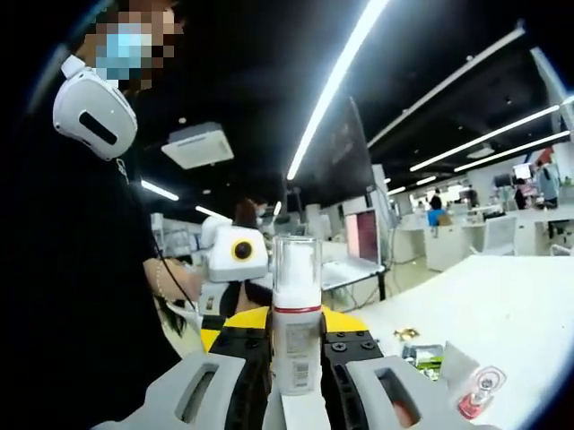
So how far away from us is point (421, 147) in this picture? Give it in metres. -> Close to 3.791 m.
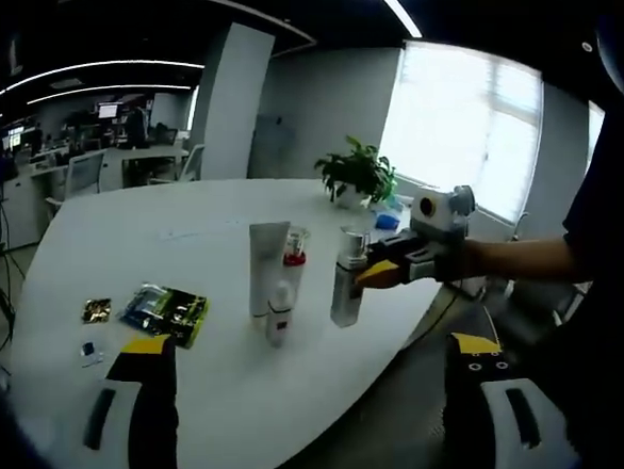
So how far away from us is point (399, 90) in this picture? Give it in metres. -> Close to 2.095 m.
